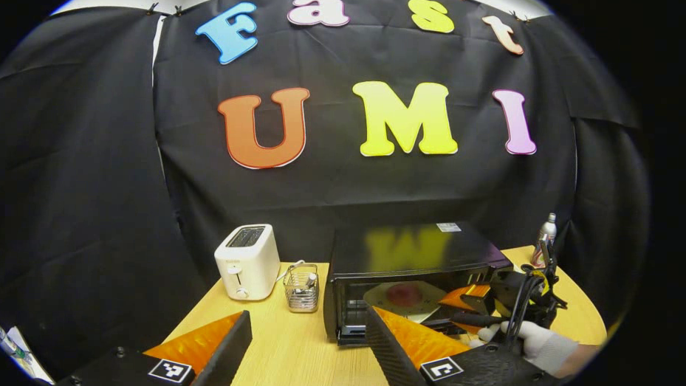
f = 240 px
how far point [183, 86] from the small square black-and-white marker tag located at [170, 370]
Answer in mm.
897 millimetres
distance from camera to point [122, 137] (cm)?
44.7 centimetres
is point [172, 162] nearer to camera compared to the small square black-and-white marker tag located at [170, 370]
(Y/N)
N
